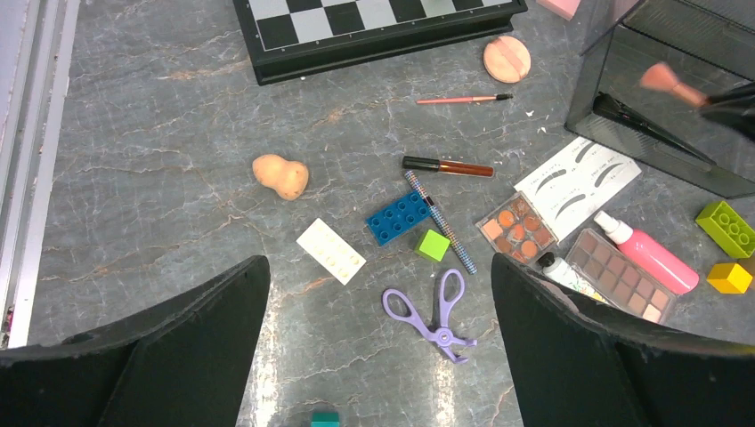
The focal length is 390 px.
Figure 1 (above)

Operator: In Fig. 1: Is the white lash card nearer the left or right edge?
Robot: right
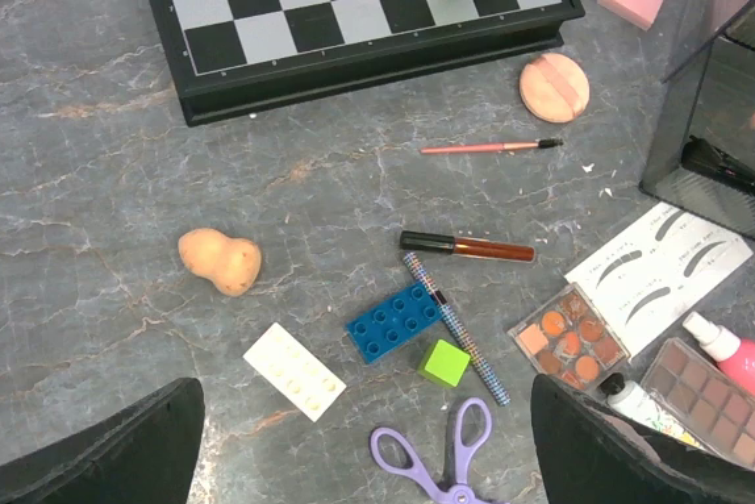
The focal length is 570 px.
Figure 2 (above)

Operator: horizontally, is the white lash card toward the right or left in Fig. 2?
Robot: right
